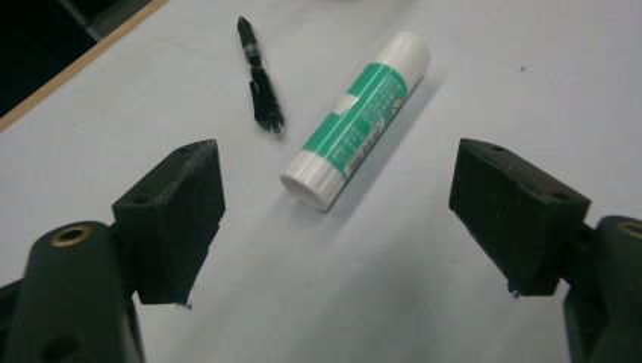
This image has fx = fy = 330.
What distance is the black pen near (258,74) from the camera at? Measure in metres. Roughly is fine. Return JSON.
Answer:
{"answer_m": 0.21}
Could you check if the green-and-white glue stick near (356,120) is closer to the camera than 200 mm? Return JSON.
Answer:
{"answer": true}
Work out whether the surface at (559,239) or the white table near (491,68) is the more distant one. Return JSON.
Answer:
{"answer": "white table near (491,68)"}
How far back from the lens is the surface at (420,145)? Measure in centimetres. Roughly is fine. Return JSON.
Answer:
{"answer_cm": 15}
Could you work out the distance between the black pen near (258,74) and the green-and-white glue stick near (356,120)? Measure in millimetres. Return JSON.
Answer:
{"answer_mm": 97}
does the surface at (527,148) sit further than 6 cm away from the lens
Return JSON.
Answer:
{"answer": true}
